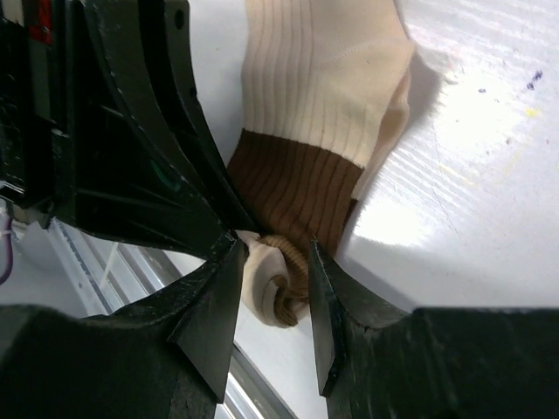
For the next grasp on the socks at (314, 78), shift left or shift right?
Right
